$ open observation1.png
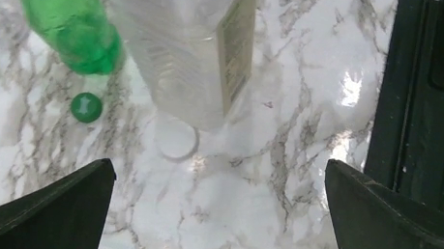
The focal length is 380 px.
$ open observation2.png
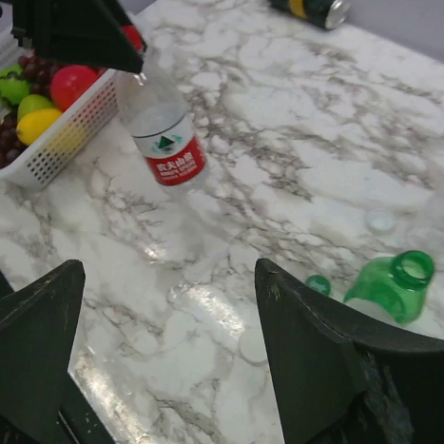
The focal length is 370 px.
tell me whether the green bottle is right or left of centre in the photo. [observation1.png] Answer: Left.
